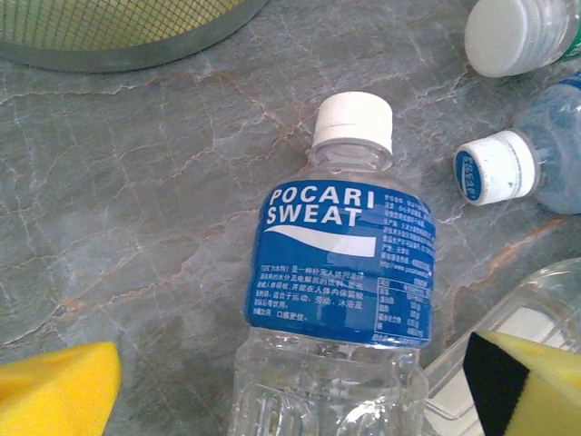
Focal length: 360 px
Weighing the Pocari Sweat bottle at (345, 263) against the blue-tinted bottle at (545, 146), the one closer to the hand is the Pocari Sweat bottle.
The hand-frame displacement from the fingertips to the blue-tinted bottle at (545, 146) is 10.9 cm right, 3.4 cm up and 8.3 cm forward.
